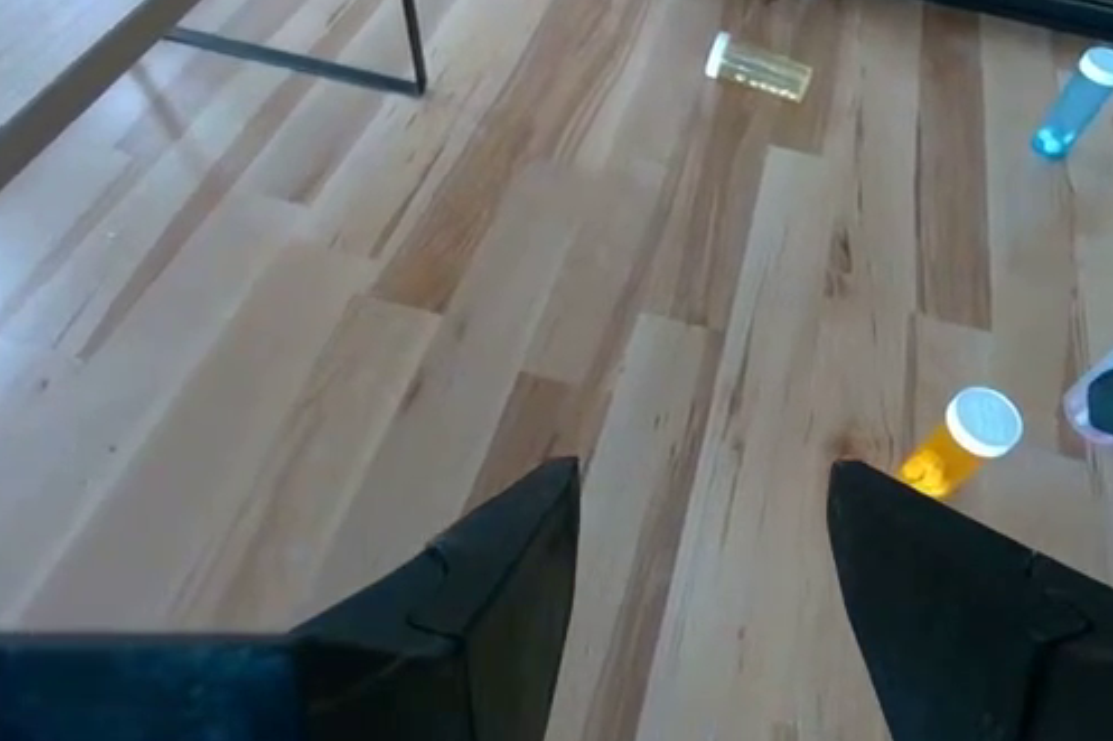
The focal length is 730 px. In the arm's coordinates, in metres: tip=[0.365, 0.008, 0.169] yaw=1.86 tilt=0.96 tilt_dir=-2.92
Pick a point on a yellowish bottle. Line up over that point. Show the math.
Yellowish bottle: pixel (744, 63)
Going straight down, the gripper lands at: (634, 711)
Error right in the picture ~ 0.062 m
Error up in the picture ~ 0.363 m
Picture right, in the arm's axes = (cos(yaw), sin(yaw)) = (cos(1.86), sin(1.86)) = (-0.285, 0.958)
Picture up, in the arm's axes = (-sin(yaw), cos(yaw)) = (-0.958, -0.285)
Move = error right * picture right + error up * picture up = 0.062 * (-0.285, 0.958) + 0.363 * (-0.958, -0.285) = (-0.365, -0.044) m
Goal = tip + move = (0.365, 0.008) + (-0.365, -0.044) = (0.000, -0.036) m
Distance to move = sqrt((-0.365)**2 + (-0.044)**2) = 0.368 m
Lined up before the move (within 0.02 m)? 0.368 >= 0.02, so no
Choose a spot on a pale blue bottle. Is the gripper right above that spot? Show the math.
Pale blue bottle: pixel (1102, 70)
Going straight down, the gripper lands at: (634, 711)
Error right in the picture ~ 0.253 m
Error up in the picture ~ 0.317 m
Picture right, in the arm's axes = (cos(yaw), sin(yaw)) = (cos(1.86), sin(1.86)) = (-0.285, 0.958)
Picture up, in the arm's axes = (-sin(yaw), cos(yaw)) = (-0.958, -0.285)
Move = error right * picture right + error up * picture up = 0.253 * (-0.285, 0.958) + 0.317 * (-0.958, -0.285) = (-0.376, 0.152) m
Goal = tip + move = (0.365, 0.008) + (-0.376, 0.152) = (-0.011, 0.160) m
Distance to move = sqrt((-0.376)**2 + 0.152**2) = 0.406 m
Lined up (within 0.02 m)? 0.406 >= 0.02, so no
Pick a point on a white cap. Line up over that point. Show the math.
White cap: pixel (984, 417)
Going straight down, the gripper lands at: (634, 711)
Error right in the picture ~ 0.124 m
Error up in the picture ~ 0.091 m
Picture right, in the arm's axes = (cos(yaw), sin(yaw)) = (cos(1.86), sin(1.86)) = (-0.285, 0.958)
Picture up, in the arm's axes = (-sin(yaw), cos(yaw)) = (-0.958, -0.285)
Move = error right * picture right + error up * picture up = 0.124 * (-0.285, 0.958) + 0.091 * (-0.958, -0.285) = (-0.123, 0.093) m
Goal = tip + move = (0.365, 0.008) + (-0.123, 0.093) = (0.242, 0.101) m
Distance to move = sqrt((-0.123)**2 + 0.093**2) = 0.154 m
Lined up before the move (within 0.02 m)? 0.154 >= 0.02, so no
